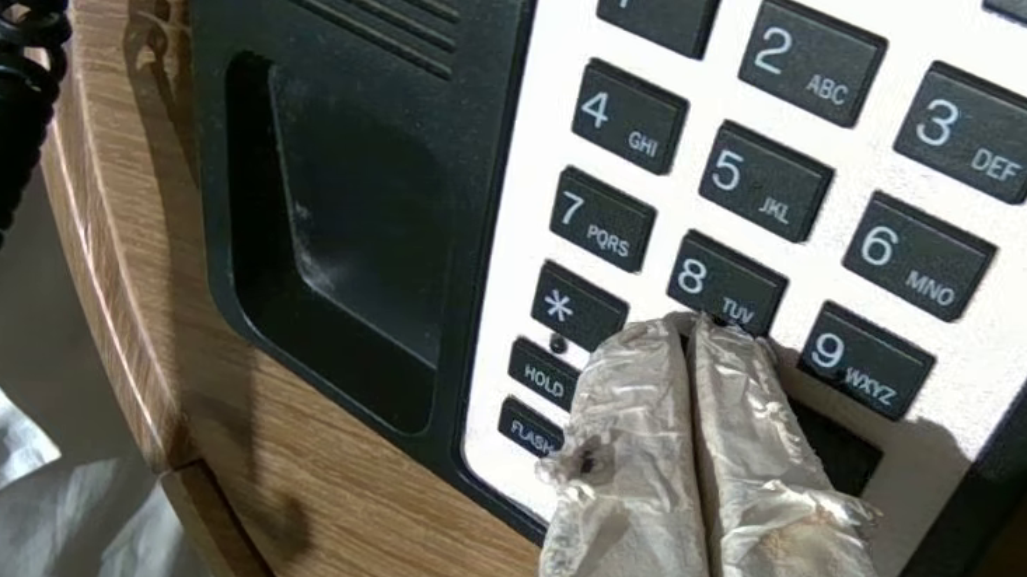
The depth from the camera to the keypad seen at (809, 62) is 9.6 centimeters.
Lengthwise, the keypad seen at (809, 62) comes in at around 1.4 centimeters.
